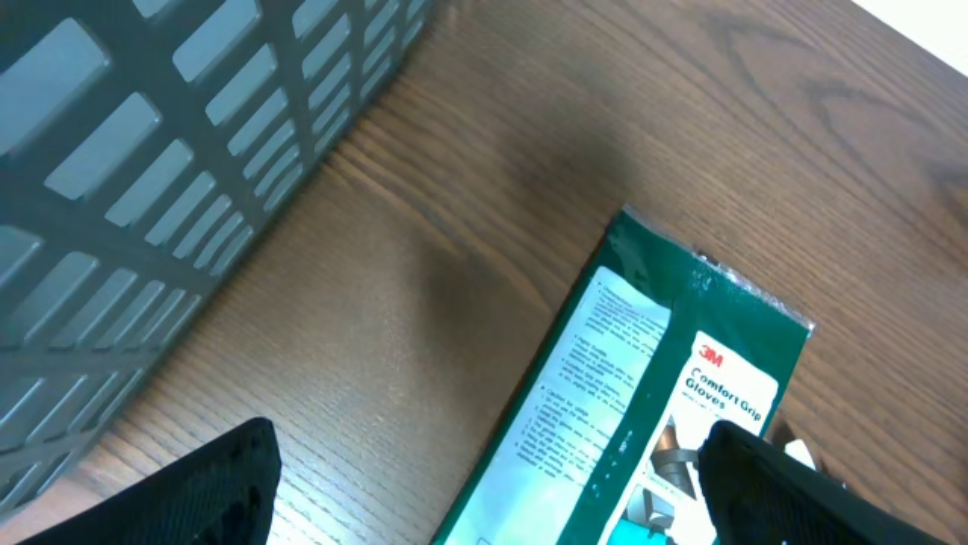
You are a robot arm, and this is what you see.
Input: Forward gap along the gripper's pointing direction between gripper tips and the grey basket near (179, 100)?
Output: 2.1 in
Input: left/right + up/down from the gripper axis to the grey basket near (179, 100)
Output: left by 2.9 in, up by 2.3 in
